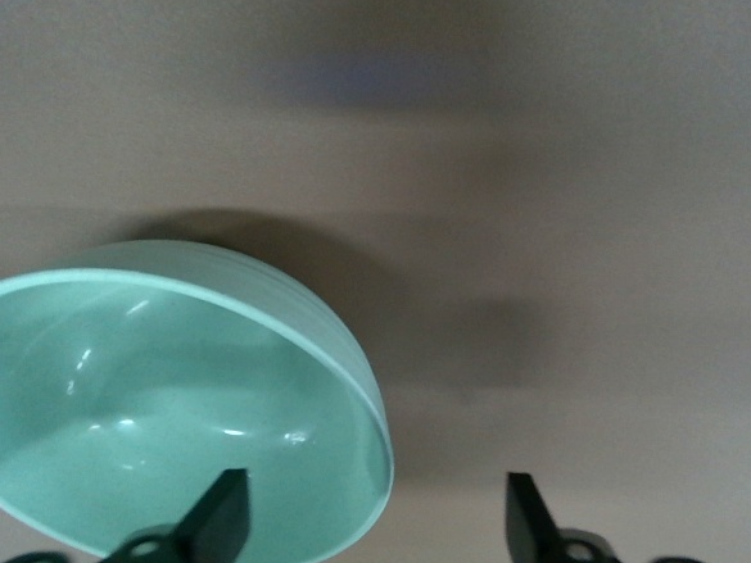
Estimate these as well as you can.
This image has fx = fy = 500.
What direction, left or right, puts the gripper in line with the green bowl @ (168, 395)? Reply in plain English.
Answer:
Confirmed: left.
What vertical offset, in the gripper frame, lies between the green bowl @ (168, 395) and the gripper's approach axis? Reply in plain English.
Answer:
That's 21 millimeters up, gripper frame.
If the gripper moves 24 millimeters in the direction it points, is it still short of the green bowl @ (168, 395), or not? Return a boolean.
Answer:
True
